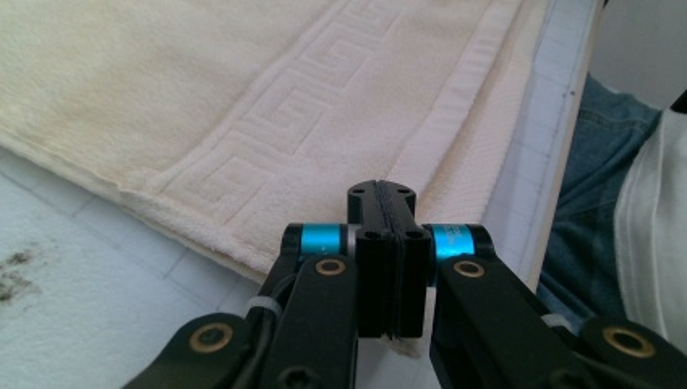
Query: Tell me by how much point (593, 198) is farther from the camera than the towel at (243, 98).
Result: 9 centimetres
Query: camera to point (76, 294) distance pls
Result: 12 centimetres
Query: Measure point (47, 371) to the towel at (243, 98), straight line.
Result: 13 centimetres
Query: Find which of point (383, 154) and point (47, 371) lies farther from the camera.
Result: point (383, 154)
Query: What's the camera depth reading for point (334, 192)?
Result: 15 centimetres
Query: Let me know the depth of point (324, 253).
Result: 9 centimetres
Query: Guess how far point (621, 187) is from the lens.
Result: 25 centimetres
